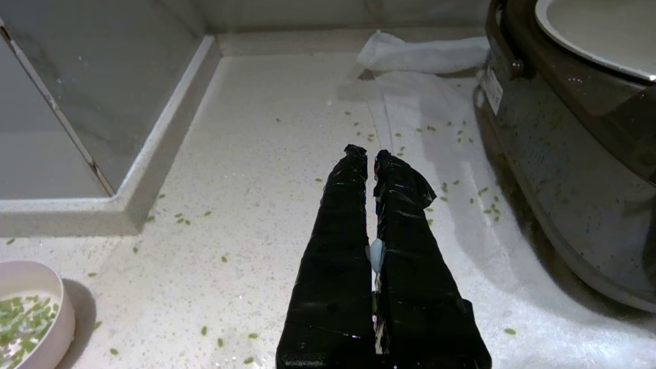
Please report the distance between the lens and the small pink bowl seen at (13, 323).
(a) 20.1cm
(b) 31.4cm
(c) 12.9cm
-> b
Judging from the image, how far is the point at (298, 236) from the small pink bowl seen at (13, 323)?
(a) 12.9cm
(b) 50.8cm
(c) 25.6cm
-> c
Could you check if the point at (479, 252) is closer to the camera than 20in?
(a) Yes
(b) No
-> a
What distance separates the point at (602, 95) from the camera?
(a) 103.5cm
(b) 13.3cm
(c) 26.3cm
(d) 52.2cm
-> c
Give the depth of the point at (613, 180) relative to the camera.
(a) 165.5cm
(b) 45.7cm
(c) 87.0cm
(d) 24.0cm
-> d
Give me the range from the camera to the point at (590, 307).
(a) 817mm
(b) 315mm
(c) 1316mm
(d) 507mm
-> b
